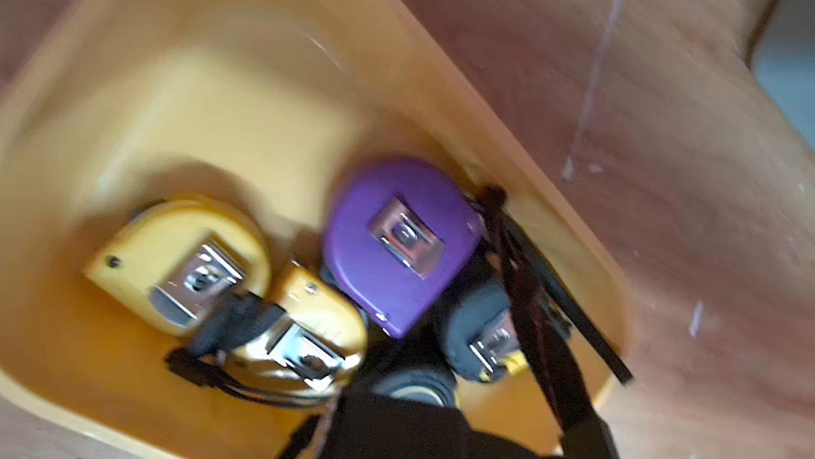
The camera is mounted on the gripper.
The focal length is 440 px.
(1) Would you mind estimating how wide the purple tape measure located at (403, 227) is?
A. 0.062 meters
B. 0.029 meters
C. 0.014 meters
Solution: A.
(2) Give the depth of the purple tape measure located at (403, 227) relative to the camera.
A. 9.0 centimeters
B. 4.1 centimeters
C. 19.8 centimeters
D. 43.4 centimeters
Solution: C.
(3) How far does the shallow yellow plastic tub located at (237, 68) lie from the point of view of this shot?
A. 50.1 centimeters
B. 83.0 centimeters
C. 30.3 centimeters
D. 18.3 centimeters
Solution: D.
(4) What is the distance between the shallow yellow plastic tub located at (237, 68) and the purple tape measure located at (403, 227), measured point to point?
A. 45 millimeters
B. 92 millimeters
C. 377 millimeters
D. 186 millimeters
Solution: B.
